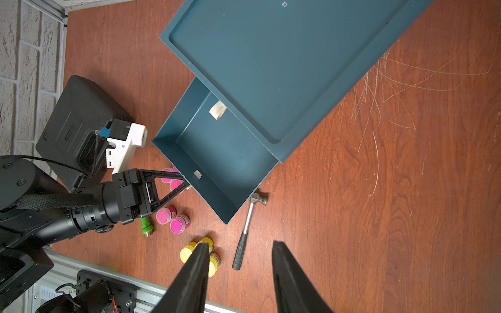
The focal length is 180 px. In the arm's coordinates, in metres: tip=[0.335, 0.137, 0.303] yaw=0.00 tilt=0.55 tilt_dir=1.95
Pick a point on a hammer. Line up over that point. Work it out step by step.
Hammer: pixel (260, 198)
Spot straight below the gripper: (272, 185)
Error right in the image ~ -0.026 m
Error up in the image ~ -0.026 m
Image right, in the arm's axes = (cos(yaw), sin(yaw)) = (cos(0.00), sin(0.00)) = (1.000, 0.000)
Image up, in the arm's axes = (-sin(yaw), cos(yaw)) = (0.000, 1.000)
Move = error right * image right + error up * image up = -0.026 * (1.000, 0.000) + (-0.026) * (0.000, 1.000) = (-0.026, -0.026) m
New position = tip + move = (0.335, 0.137) + (-0.026, -0.026) = (0.309, 0.111) m
Length of the move = sqrt((-0.026)**2 + (-0.026)**2) = 0.037 m
Lined up before moving (within 0.02 m)? 0.037 >= 0.02, so no
